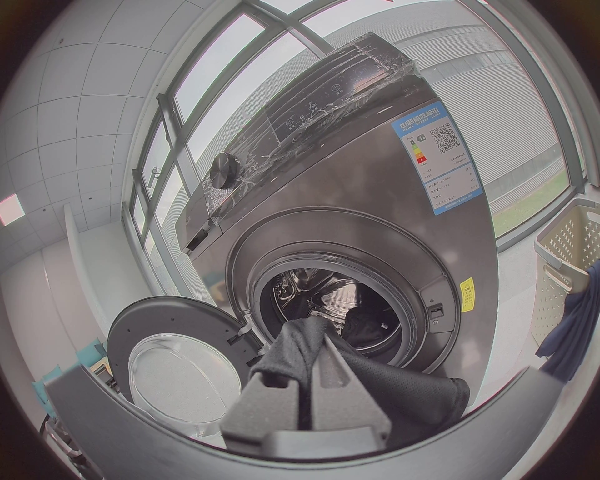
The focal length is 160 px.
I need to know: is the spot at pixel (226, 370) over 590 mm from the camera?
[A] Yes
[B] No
B
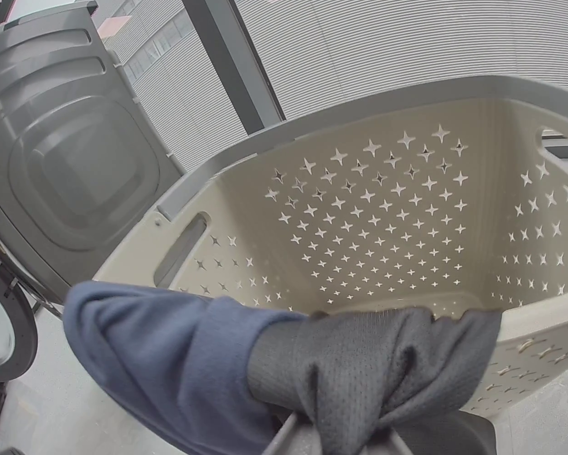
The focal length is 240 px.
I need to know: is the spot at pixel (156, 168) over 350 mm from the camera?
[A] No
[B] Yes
B
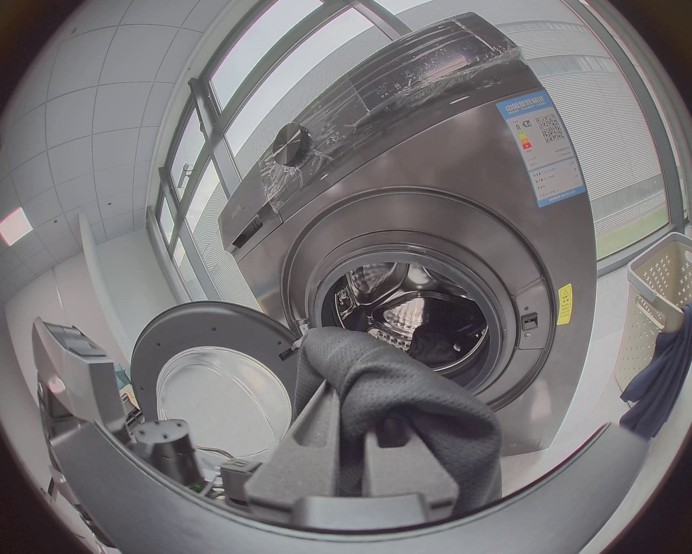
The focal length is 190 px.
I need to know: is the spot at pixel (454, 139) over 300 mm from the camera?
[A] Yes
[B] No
B
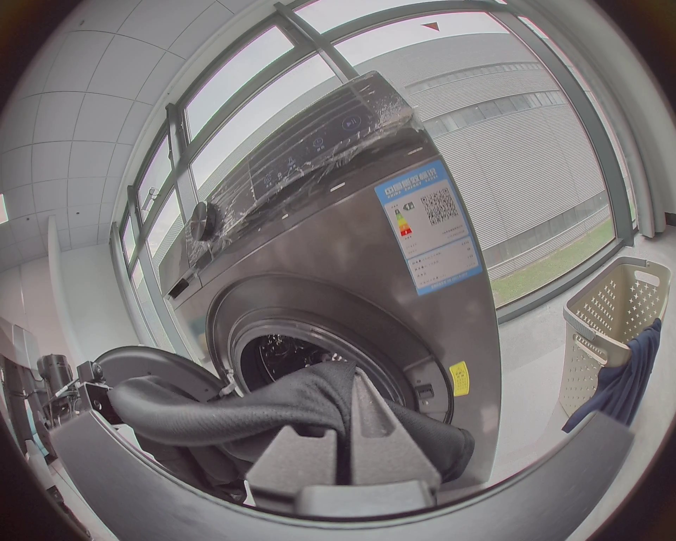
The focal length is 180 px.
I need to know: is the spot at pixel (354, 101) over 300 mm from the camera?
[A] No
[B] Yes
A
